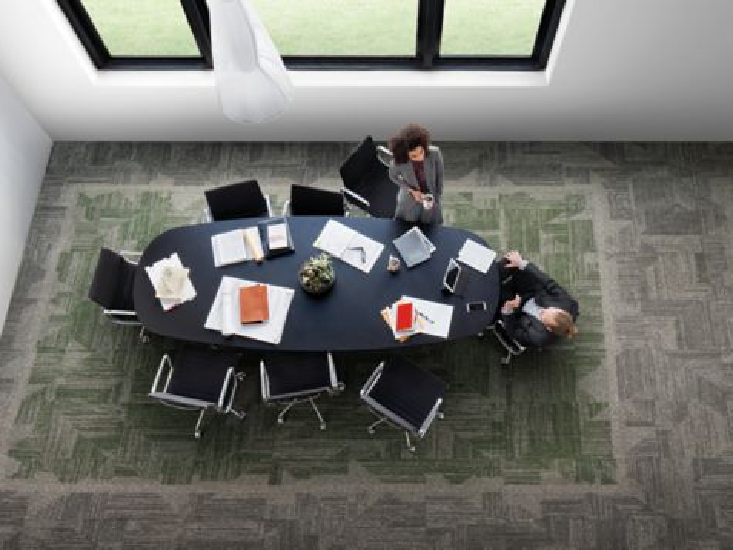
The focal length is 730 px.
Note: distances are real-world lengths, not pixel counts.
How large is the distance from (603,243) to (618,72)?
1.31m

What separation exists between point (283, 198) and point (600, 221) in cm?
259

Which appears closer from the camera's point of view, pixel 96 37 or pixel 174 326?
pixel 174 326

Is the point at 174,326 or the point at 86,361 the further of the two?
the point at 86,361

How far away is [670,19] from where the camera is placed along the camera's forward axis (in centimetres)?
493

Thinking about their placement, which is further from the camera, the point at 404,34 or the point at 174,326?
the point at 404,34

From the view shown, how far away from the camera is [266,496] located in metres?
5.07

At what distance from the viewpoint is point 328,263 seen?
15.4 ft

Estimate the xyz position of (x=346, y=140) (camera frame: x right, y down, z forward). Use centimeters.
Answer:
(-17, -115, 625)

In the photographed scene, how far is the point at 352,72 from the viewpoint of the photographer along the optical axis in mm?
5663

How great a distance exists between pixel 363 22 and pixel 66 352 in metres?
3.34

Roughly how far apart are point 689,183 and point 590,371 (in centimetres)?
189

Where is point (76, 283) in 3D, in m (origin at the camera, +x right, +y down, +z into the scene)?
(-2.28, 0.07, 5.84)

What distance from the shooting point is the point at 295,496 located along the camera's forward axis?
199 inches

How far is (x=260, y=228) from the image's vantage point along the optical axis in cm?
500

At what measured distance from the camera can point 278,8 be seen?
5.39 metres

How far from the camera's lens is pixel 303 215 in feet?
17.2

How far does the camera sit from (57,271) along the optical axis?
5.89 m

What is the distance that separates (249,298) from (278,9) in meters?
2.22

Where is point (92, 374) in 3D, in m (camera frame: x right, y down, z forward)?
(-2.03, 0.73, 5.50)

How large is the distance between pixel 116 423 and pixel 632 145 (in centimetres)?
467
